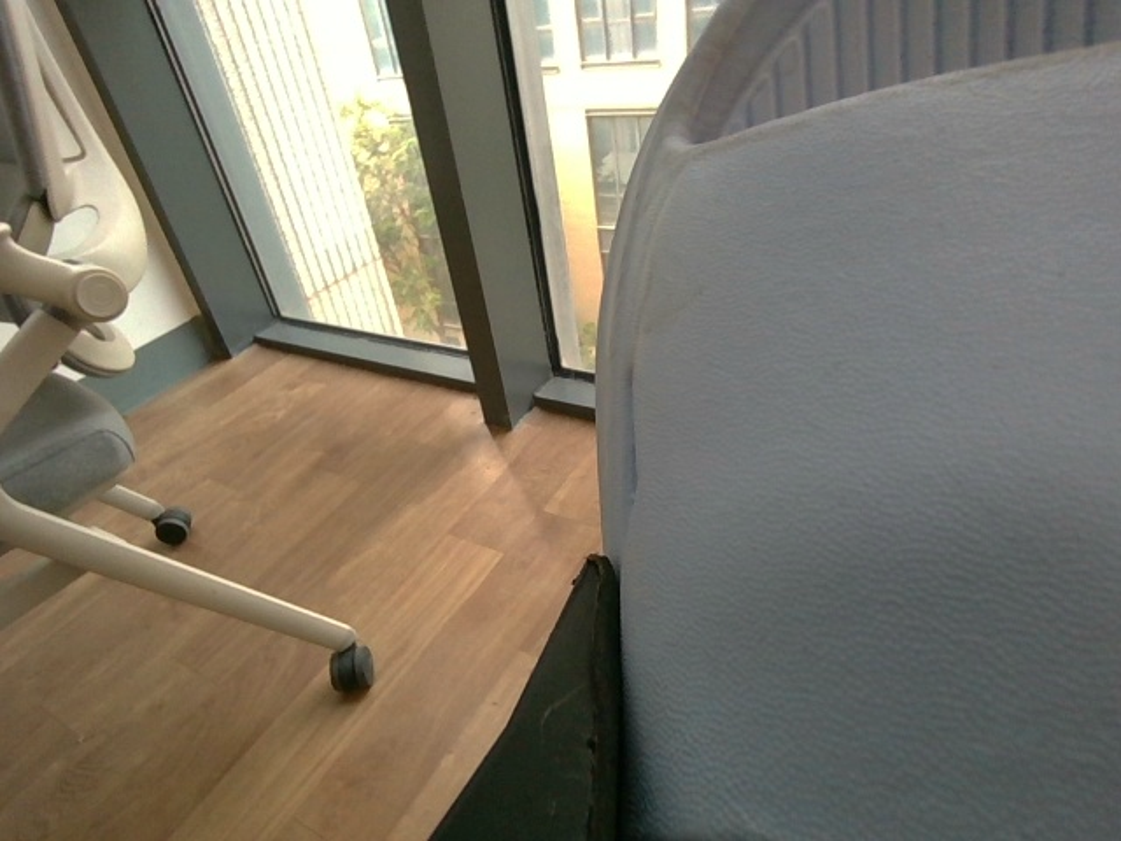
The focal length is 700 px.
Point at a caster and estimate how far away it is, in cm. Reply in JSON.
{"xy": [352, 664], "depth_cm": 79.1}
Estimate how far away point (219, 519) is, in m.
1.10
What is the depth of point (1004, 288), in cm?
6.3
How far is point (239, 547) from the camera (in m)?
1.04
